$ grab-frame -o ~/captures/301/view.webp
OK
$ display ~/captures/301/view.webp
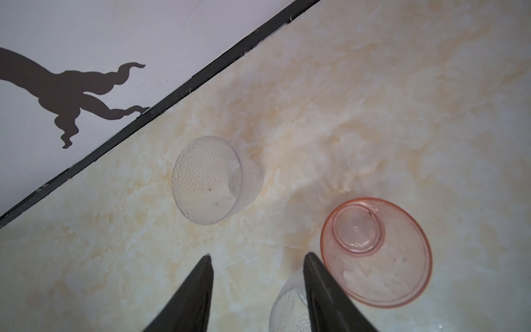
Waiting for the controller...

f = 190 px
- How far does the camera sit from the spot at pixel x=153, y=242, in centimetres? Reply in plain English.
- The camera is separated from the spot at pixel x=153, y=242 by 30.4 centimetres.
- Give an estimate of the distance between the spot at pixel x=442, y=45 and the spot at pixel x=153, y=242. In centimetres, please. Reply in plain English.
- The distance of the spot at pixel x=442, y=45 from the spot at pixel x=153, y=242 is about 45.8 centimetres.
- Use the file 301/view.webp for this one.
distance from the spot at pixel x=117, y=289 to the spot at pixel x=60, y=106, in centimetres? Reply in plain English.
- The segment joining the spot at pixel x=117, y=289 and the spot at pixel x=60, y=106 has a length of 30.3 centimetres.
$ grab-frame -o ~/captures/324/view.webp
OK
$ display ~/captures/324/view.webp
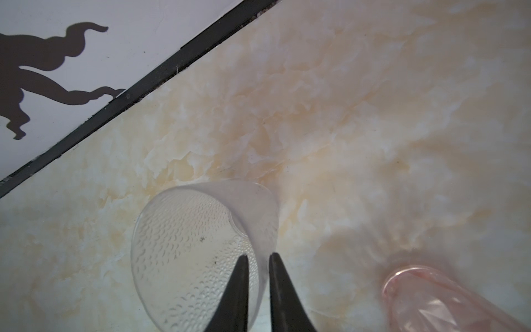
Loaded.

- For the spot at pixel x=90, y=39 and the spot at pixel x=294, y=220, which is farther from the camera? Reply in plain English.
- From the camera's viewpoint, the farther of the spot at pixel x=90, y=39 and the spot at pixel x=294, y=220 is the spot at pixel x=90, y=39.
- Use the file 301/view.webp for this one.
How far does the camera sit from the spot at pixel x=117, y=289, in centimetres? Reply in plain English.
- Looking through the camera, the spot at pixel x=117, y=289 is about 31.8 centimetres away.
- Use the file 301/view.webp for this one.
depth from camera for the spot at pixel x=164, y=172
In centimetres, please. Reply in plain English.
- The distance from the camera to the spot at pixel x=164, y=172 is 31.4 centimetres.
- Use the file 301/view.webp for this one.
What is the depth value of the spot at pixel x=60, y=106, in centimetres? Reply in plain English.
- The distance between the lens and the spot at pixel x=60, y=106 is 30.8 centimetres.
